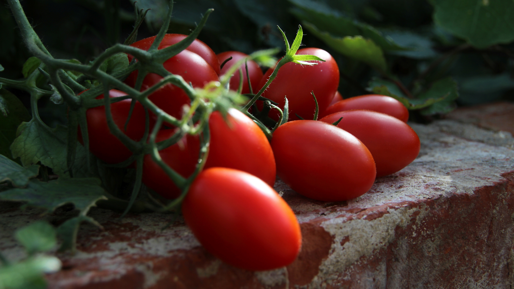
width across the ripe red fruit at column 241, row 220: 3.8 centimeters
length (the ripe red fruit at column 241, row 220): 5.5 centimeters
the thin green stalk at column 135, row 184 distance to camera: 24.5 centimeters
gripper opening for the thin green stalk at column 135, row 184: 0.3 centimeters
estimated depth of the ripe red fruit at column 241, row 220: 22.1 centimeters
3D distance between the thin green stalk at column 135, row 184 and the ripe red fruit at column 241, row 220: 5.8 centimeters
